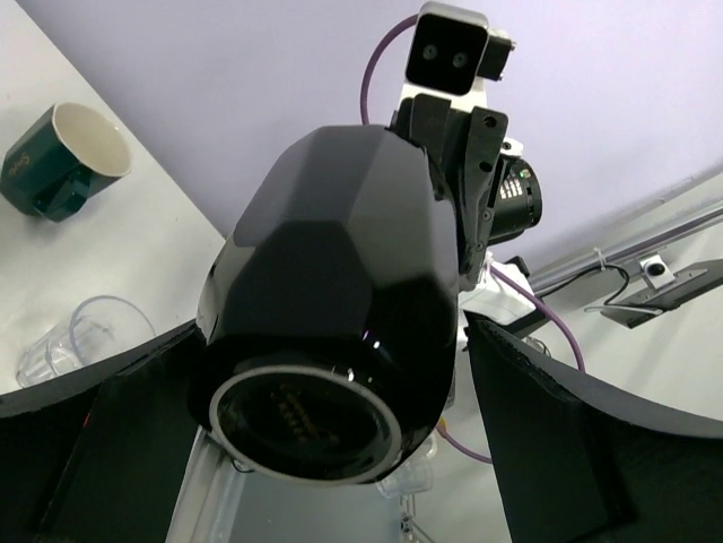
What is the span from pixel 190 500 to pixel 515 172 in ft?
1.528

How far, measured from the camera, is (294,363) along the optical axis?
8.9 centimetres

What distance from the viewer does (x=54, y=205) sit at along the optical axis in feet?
1.405

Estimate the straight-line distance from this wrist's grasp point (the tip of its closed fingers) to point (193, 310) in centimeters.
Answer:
51.9

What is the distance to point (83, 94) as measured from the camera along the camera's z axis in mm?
612

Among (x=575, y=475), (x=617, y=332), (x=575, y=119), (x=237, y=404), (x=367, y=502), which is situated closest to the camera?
(x=575, y=475)

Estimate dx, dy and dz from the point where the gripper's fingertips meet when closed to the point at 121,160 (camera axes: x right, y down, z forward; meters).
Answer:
(-0.241, -0.136, 0.305)

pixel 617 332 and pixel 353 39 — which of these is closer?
pixel 353 39

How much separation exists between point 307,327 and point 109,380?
0.137 feet

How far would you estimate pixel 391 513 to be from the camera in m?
0.848

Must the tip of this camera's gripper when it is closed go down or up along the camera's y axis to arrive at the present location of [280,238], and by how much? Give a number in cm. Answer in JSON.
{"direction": "up", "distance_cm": 2.6}

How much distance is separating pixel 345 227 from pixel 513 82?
0.660m

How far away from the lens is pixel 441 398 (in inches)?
4.01

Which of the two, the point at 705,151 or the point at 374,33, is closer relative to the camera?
the point at 374,33

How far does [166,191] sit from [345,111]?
303mm

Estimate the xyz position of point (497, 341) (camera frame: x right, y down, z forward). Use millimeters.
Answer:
(38, 19, 123)

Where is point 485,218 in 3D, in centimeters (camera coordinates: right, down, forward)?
(7.1, -3.1, 24.9)

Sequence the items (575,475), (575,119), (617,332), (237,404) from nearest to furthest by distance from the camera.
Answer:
(575,475)
(237,404)
(575,119)
(617,332)

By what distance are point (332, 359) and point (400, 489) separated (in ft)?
2.724

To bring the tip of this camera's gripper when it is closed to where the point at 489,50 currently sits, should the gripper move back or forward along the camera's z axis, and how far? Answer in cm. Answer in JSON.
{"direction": "forward", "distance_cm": 11.0}

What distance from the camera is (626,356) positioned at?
37.61 inches

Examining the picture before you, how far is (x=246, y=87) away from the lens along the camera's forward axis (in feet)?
2.212

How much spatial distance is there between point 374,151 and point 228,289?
0.071m

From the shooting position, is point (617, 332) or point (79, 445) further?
point (617, 332)

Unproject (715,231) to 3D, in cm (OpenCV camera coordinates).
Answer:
(62.4, -7.5, 76.6)

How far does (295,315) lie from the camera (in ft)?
0.309

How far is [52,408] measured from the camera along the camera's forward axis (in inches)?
2.86
